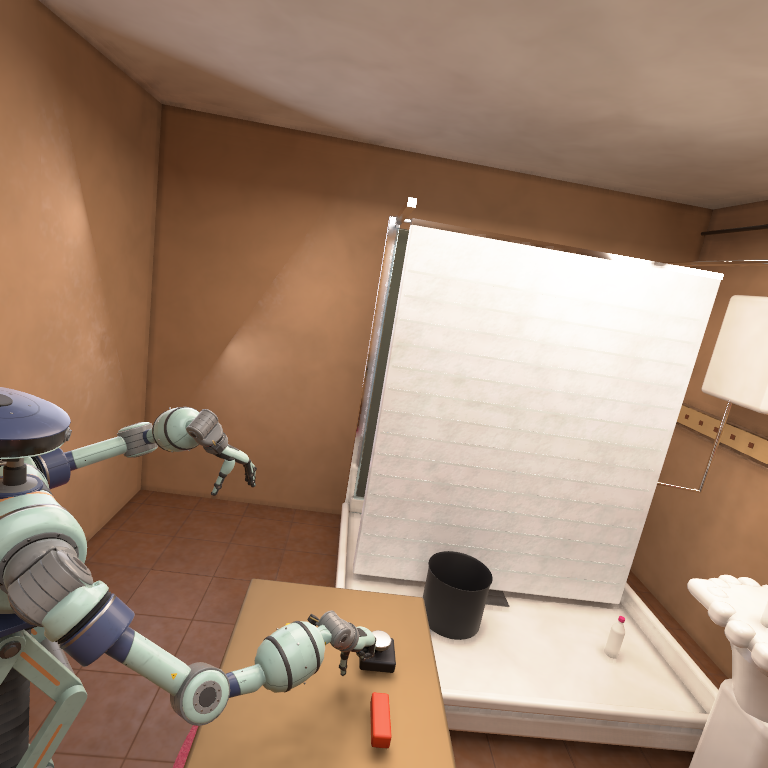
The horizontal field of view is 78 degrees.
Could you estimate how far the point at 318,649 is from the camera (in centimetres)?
104.6

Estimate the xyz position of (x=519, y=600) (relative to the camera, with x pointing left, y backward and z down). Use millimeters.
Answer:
(-790, -2778, 1262)

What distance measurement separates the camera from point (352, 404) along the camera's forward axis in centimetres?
356.5

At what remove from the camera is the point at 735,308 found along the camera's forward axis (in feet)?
8.96

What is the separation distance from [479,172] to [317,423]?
2108mm

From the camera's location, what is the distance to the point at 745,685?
1.71 m

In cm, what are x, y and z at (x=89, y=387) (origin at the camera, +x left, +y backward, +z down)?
(166.3, -269.1, 2.0)

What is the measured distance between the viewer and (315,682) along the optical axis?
124.8 cm

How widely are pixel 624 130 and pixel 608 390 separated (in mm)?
1248

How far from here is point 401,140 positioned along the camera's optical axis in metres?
2.96

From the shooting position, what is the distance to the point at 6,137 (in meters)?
1.83

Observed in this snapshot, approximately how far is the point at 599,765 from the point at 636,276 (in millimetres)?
2228

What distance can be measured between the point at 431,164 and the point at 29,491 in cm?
300.3

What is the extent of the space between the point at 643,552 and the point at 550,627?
1411 mm

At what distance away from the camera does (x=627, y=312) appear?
242.4 centimetres

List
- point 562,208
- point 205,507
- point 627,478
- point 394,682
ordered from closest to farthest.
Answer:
point 394,682
point 627,478
point 562,208
point 205,507

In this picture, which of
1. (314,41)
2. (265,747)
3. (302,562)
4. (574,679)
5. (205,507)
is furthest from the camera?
(205,507)

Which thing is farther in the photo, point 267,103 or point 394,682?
point 267,103

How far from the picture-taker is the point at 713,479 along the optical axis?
3007 mm

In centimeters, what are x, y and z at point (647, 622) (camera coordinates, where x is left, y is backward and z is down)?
(-146.3, -264.6, 132.4)

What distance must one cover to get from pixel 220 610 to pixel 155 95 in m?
3.03

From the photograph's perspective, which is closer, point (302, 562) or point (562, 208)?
point (302, 562)

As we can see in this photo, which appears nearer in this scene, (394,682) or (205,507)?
(394,682)
